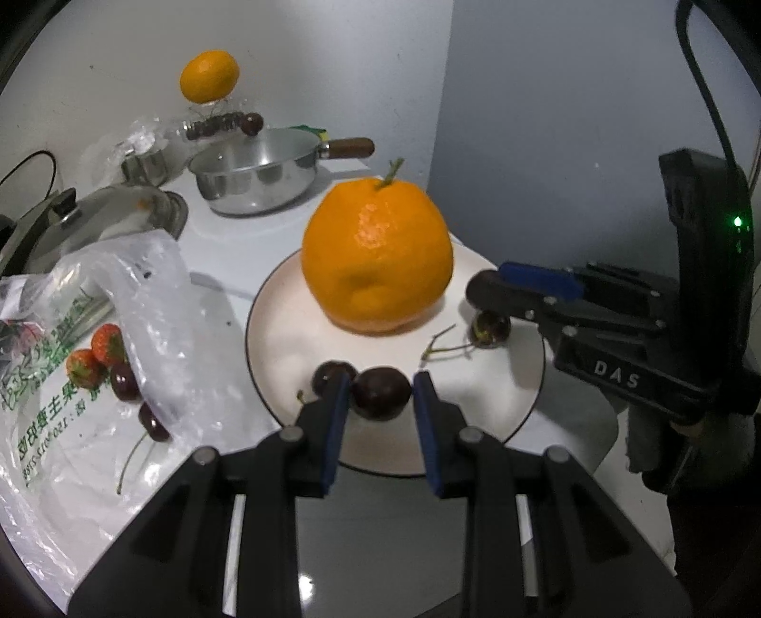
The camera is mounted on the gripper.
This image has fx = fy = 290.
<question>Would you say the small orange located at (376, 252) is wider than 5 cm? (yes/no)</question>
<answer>Yes</answer>
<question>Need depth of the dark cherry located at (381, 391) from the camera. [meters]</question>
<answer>0.114 m</answer>
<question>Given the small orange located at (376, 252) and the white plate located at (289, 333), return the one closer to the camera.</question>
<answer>The small orange</answer>
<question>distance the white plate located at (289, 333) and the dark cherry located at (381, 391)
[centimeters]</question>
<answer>9.2 cm</answer>
